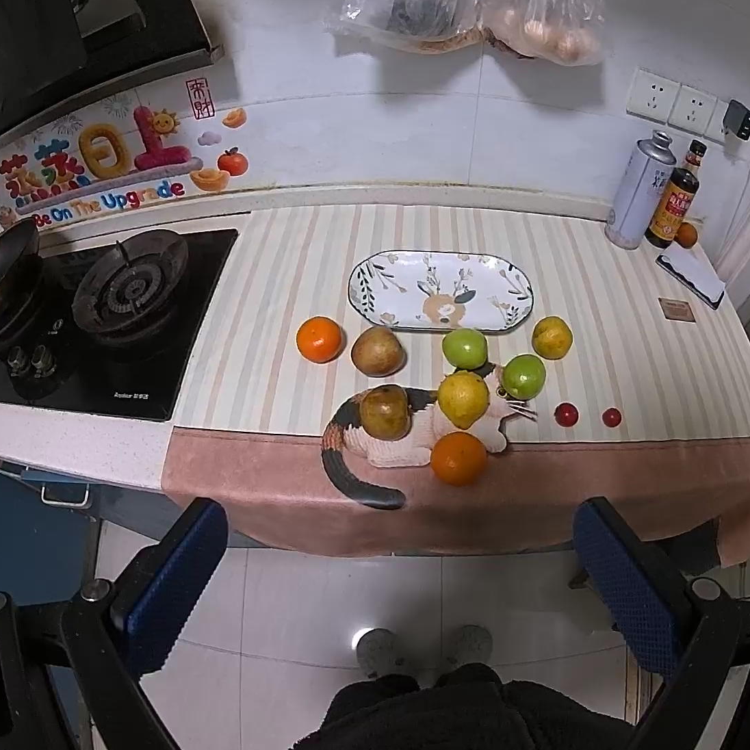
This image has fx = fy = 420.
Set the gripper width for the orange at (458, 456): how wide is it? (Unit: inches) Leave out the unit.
2.5
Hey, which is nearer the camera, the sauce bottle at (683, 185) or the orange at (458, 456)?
orange
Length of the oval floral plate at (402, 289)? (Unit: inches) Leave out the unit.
11.0
